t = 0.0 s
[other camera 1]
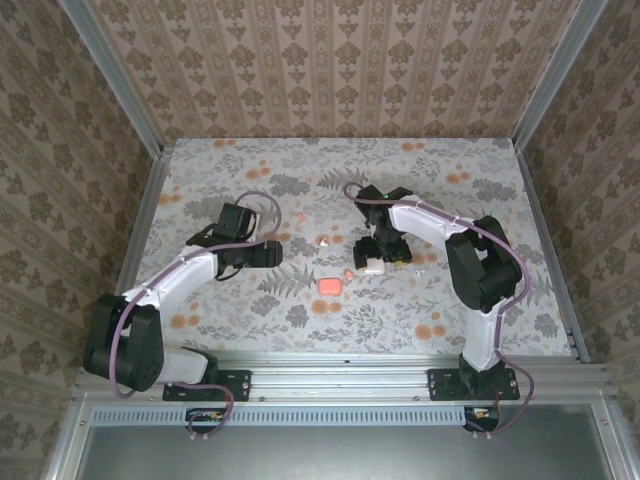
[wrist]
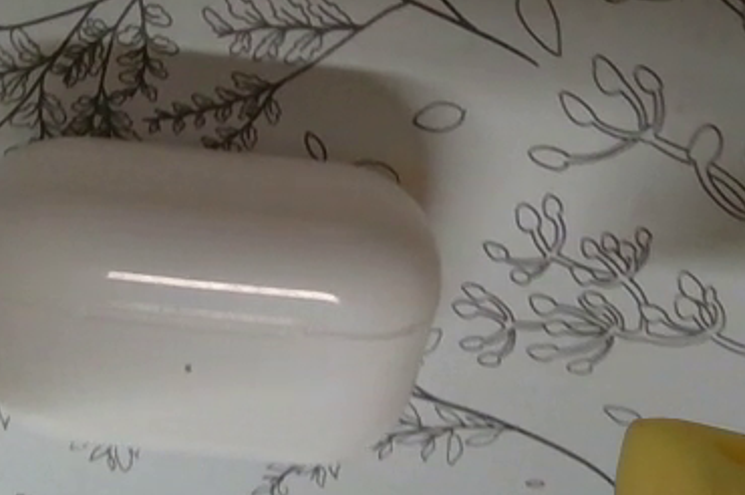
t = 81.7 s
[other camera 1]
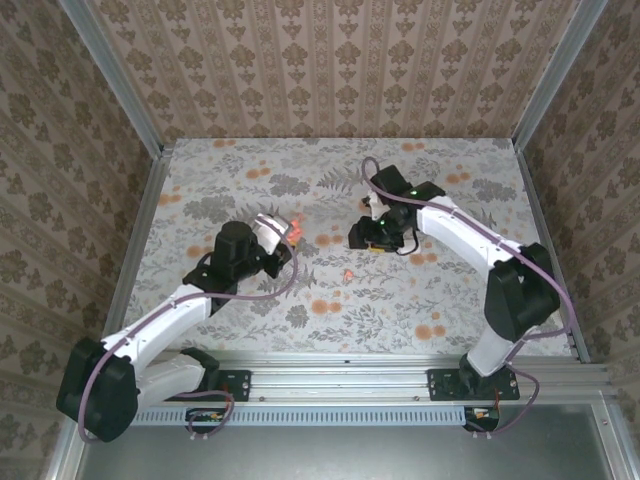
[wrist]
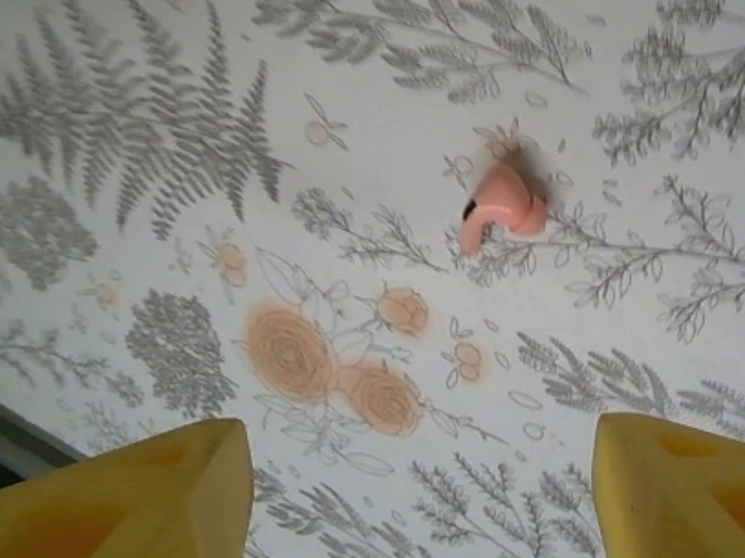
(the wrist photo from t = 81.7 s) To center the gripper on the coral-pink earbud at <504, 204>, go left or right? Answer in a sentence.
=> Pretty sure it's right.
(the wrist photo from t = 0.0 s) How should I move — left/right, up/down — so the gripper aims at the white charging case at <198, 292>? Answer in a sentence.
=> Translate 0.9 cm to the left and 2.1 cm up.
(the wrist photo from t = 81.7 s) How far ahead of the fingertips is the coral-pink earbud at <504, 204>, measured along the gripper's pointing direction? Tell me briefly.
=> About 10.7 cm along the axis.
